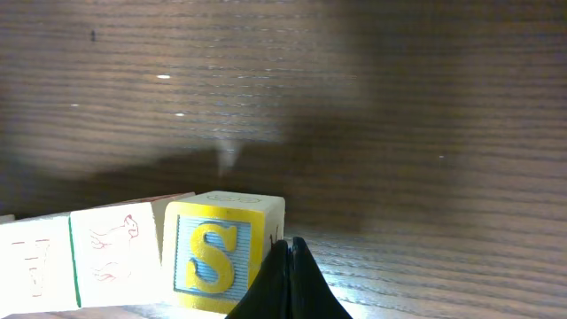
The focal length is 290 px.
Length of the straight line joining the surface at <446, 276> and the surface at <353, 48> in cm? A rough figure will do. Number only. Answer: 10
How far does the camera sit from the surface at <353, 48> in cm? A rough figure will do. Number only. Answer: 11
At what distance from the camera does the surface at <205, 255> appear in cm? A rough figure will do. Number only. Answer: 8
